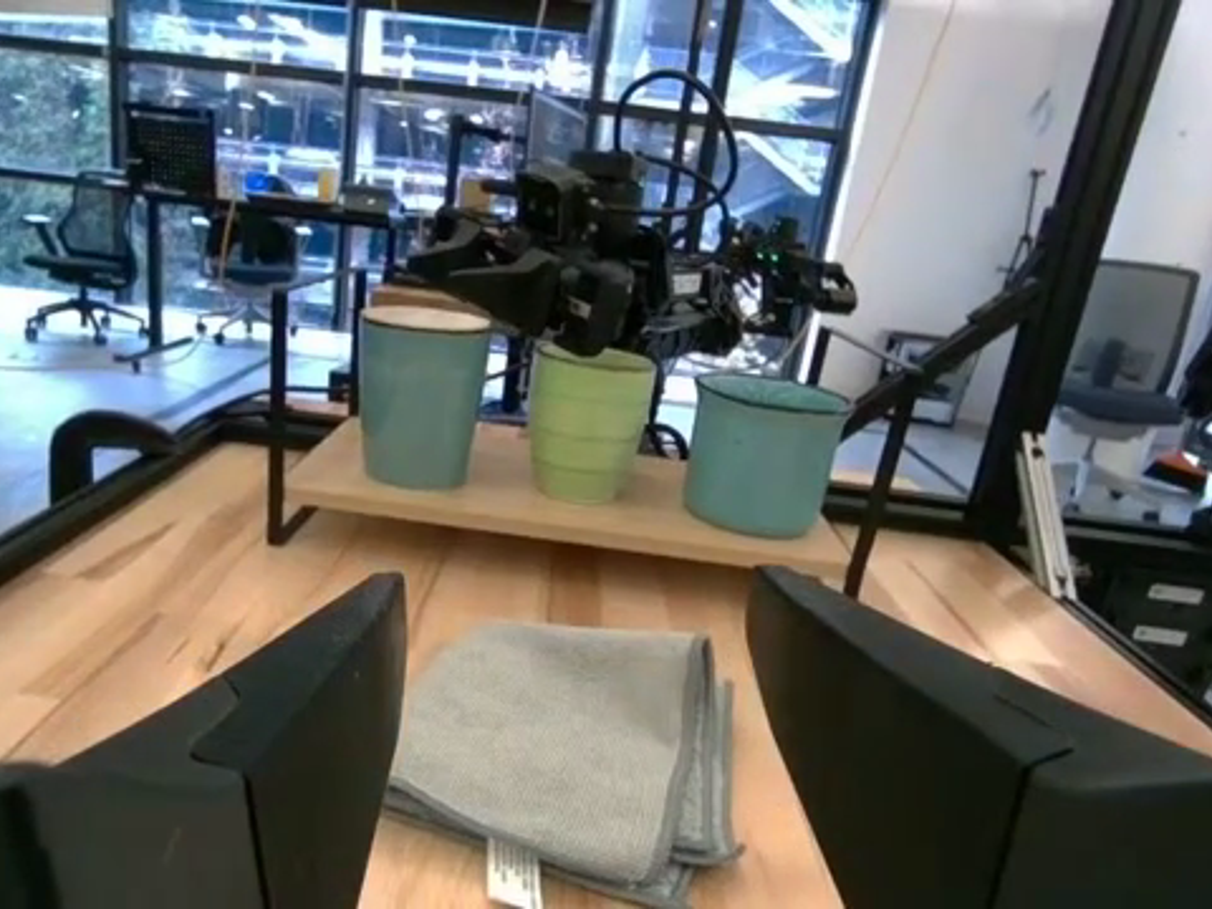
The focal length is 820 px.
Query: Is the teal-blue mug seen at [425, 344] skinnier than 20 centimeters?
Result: Yes
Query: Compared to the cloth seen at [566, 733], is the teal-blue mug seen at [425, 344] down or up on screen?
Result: Up
